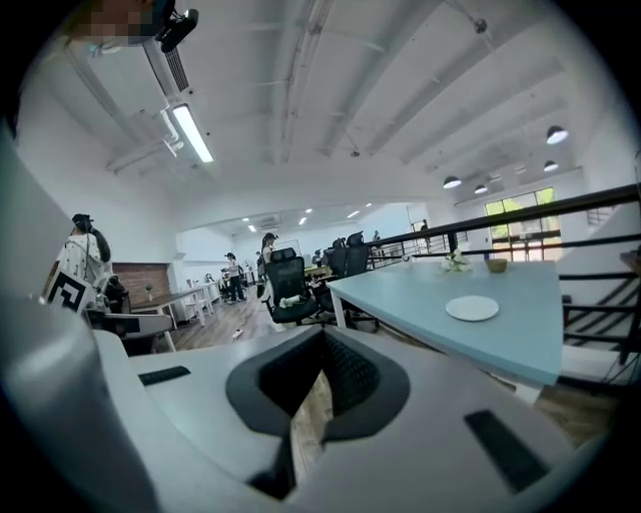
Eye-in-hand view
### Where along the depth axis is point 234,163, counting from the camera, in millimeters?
2892 mm

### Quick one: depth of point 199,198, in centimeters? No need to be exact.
277 cm

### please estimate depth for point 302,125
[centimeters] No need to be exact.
252 cm

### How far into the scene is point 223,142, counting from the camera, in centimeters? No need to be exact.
219 cm

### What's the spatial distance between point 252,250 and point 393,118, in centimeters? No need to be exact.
564 cm

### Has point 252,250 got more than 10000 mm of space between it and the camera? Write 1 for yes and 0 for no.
0

